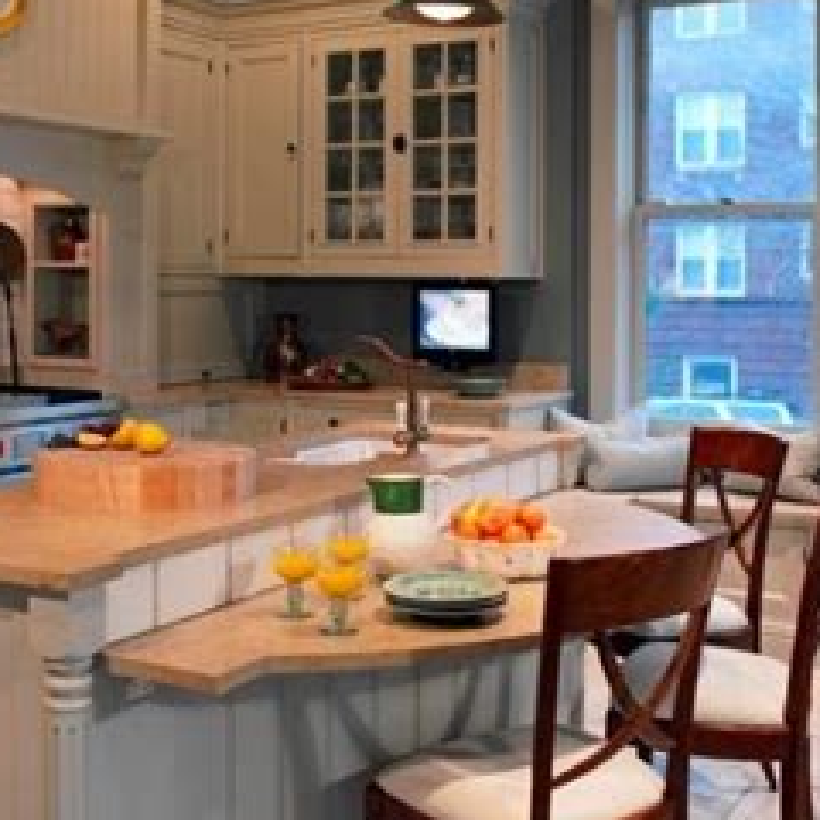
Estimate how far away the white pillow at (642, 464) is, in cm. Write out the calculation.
Endpoints: (584, 466), (686, 465)
Physical size: about 38.1 cm
Apparent size = sqrt((686 - 584)^2 + (466 - 465)^2) = 102 px
Focal length: about 1360 px
Distance from the camera = focal length * physical size / apparent size = 1360 * 38.1 / 102 = 508.0 cm
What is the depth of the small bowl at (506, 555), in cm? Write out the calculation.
Endpoints: (448, 547), (564, 540)
Physical size: about 22.6 cm
Apparent size = sqrt((564 - 448)^2 + (547 - 540)^2) = 116 px
Distance from the camera = focal length * physical size / apparent size = 1360 * 22.6 / 116 = 265.0 cm
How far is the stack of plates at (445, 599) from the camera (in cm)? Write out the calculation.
Endpoints: (383, 593), (507, 599)
Physical size: about 21.6 cm
Apparent size = sqrt((507 - 383)^2 + (599 - 593)^2) = 124 px
Distance from the camera = focal length * physical size / apparent size = 1360 * 21.6 / 124 = 236.9 cm
